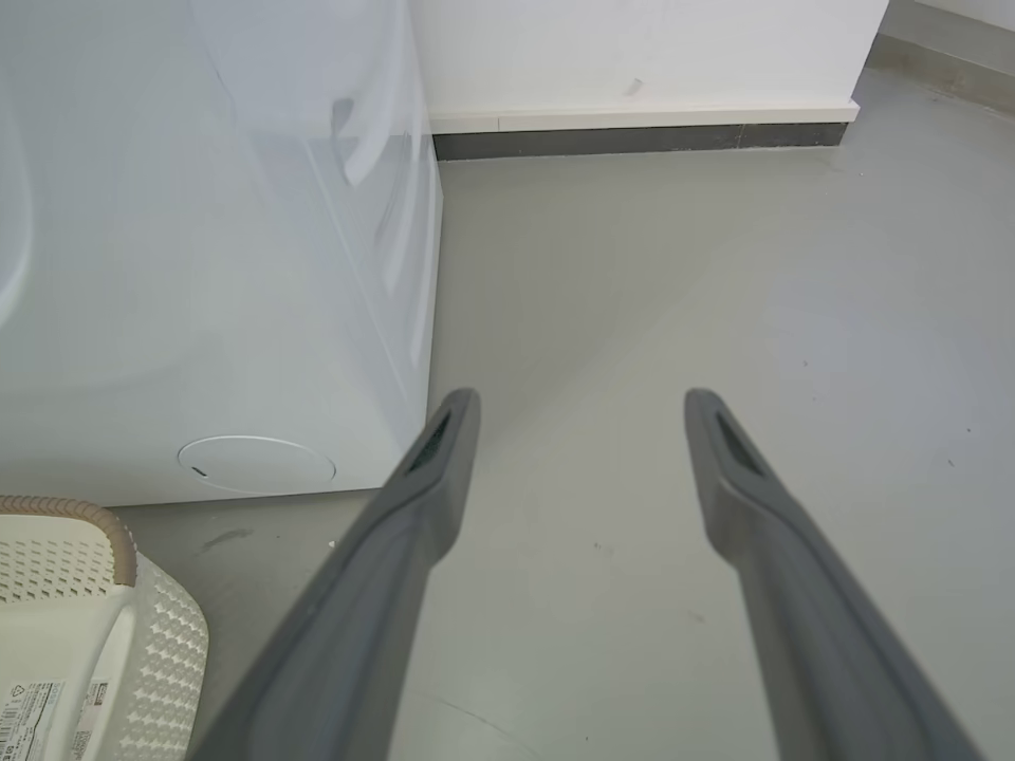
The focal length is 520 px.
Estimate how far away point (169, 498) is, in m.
0.45
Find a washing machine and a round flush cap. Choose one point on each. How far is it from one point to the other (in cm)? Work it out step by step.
Washing machine: pixel (216, 264), depth ≈ 25.6 cm
Round flush cap: pixel (256, 462), depth ≈ 41.6 cm
Gap across the image ≈ 14.8 cm
Depth gap = 41.6 − 25.6 = 16.0 cm
Distance = √(gap across the image² + depth gap²) = √(14.8² + 16.0²) = 21.8 cm
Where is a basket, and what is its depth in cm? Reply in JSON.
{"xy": [37, 506], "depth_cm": 32.8}
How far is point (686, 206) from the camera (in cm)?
79.4
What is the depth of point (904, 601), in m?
0.45
